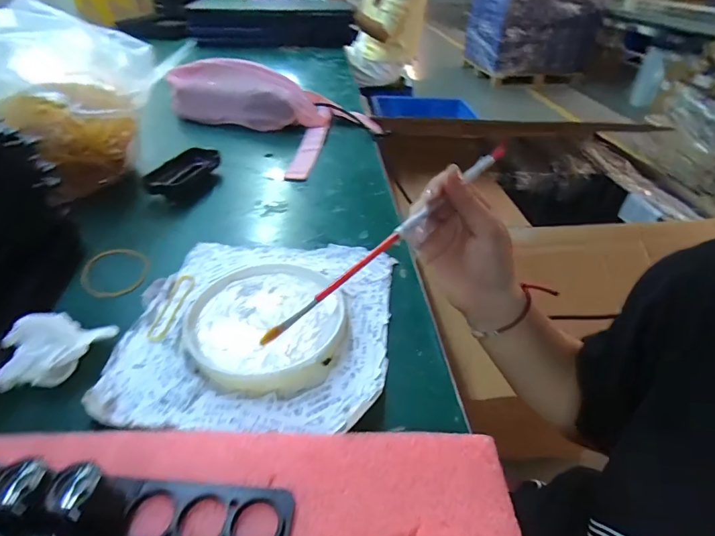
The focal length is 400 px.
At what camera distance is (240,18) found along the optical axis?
4.176ft

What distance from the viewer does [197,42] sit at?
121.8cm

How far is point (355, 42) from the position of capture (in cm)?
183.6

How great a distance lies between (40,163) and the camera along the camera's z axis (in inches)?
14.36

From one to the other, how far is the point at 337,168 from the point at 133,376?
0.367m

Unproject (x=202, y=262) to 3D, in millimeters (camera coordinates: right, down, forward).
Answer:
(-148, -6, 392)

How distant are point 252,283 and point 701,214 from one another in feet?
2.461

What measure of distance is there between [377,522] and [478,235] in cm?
19.3

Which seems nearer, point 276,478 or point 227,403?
point 276,478

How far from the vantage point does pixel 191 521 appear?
214mm

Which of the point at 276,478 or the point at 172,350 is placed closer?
the point at 276,478

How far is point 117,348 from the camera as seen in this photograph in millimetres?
312

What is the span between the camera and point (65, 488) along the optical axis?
0.196 m

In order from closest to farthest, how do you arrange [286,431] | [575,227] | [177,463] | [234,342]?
[177,463] → [286,431] → [234,342] → [575,227]

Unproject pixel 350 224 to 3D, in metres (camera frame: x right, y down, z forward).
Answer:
(-0.007, -0.048, 0.447)

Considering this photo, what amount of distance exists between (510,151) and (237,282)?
803 millimetres

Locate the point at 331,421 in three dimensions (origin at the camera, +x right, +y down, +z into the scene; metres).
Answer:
(-0.017, 0.099, 0.266)

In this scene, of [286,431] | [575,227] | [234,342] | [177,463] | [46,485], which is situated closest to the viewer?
[46,485]

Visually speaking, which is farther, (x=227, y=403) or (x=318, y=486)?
(x=227, y=403)

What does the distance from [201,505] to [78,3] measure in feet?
5.590

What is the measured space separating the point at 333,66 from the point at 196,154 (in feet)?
2.023

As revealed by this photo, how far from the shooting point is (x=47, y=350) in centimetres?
28.4

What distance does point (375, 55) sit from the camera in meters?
1.906
